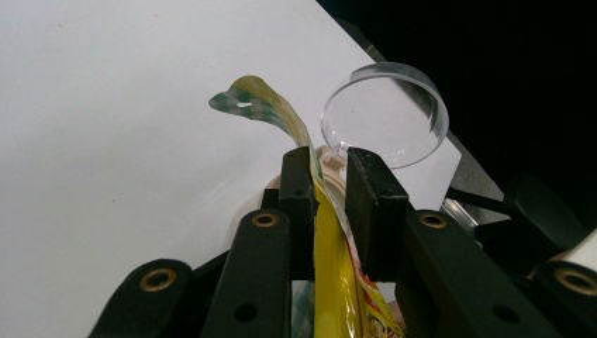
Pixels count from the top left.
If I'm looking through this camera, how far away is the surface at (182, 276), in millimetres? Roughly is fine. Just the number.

60

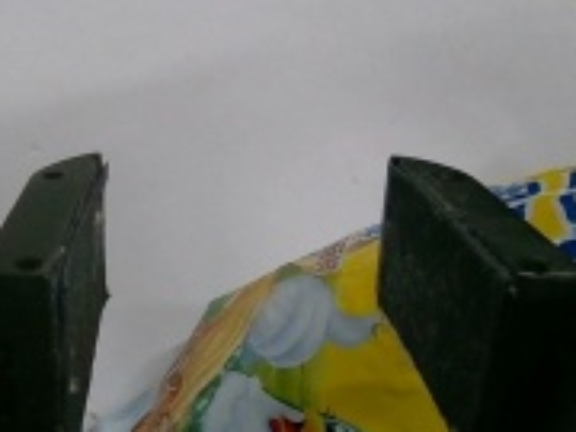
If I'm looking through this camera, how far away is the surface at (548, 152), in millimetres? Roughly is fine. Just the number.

446

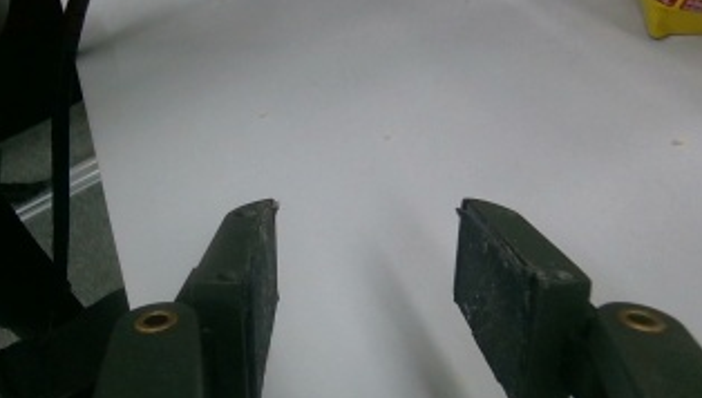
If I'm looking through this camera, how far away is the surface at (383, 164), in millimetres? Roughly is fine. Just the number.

183

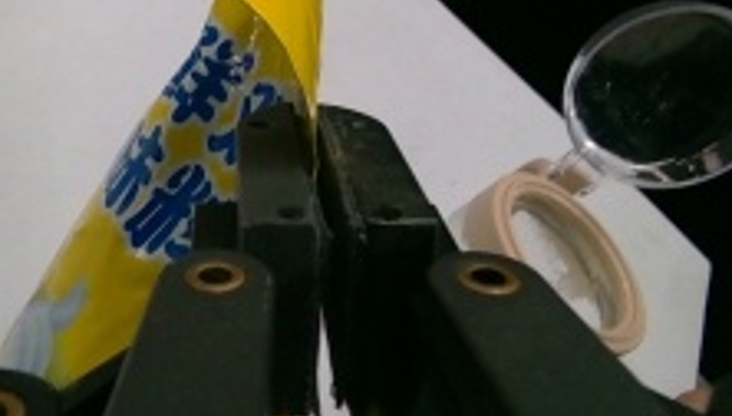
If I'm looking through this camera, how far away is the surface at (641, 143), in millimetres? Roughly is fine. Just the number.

327

